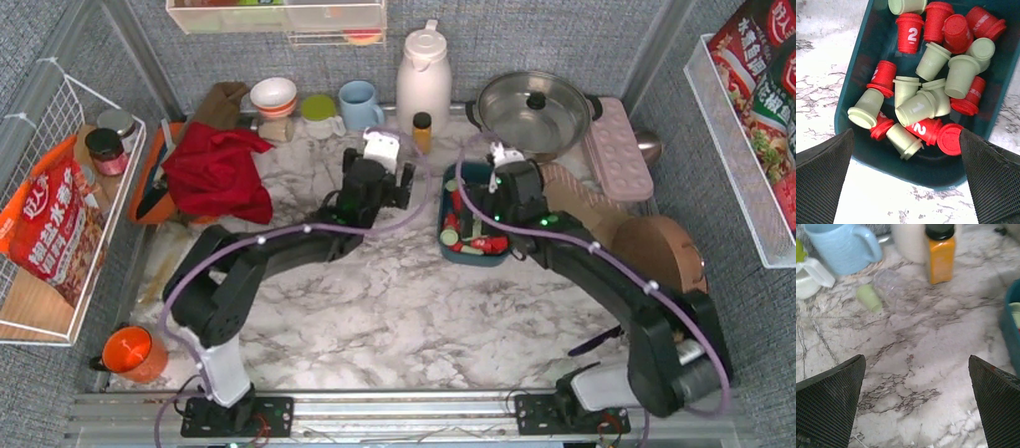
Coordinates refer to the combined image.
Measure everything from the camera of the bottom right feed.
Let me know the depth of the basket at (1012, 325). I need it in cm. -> The depth is 21.7 centimeters.
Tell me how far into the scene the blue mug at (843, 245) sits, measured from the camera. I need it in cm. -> That's 30.7 centimeters.
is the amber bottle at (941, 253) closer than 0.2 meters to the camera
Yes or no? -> no
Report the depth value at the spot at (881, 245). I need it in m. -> Around 0.391 meters.
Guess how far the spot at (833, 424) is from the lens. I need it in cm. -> Roughly 9.8 centimeters.
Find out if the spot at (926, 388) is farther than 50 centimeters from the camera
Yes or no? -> no
